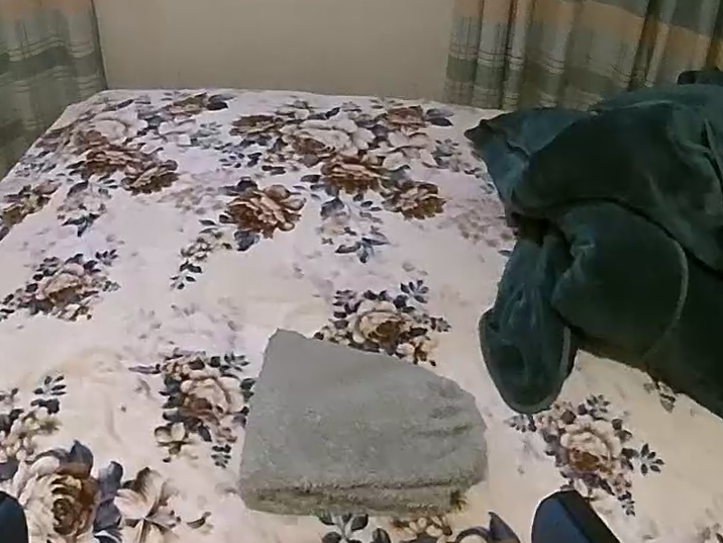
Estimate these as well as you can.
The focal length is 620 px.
1. Would you mind estimating how wide the grey pants at (358, 436) is?
32.4 cm.
2. Which of the green blanket at (695, 255) and the bed at (170, 255) is at the front, depth-wise?
The green blanket.
3. Say the depth of the grey pants at (358, 436).
78.0 cm.
